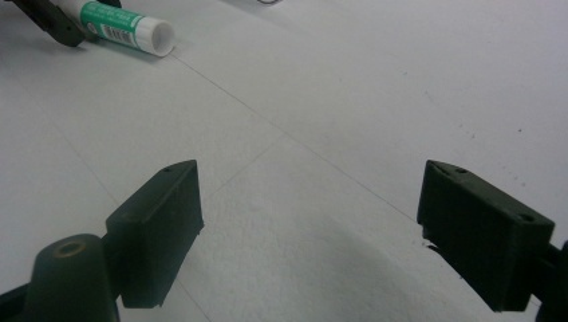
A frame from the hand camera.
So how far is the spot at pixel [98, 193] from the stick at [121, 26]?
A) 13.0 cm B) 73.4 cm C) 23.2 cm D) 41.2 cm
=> A)
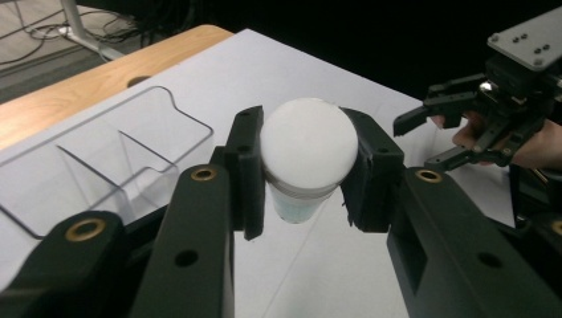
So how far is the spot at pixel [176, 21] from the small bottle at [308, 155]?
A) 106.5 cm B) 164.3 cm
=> B)
